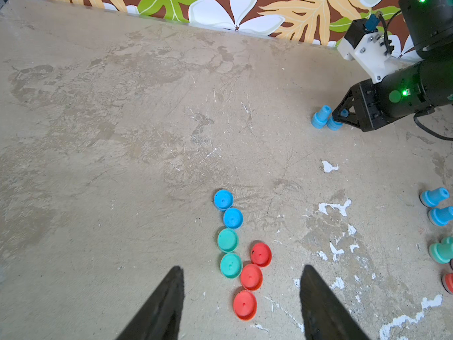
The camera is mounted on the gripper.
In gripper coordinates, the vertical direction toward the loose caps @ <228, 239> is down.
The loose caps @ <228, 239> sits 192 mm from the gripper's fingertips.
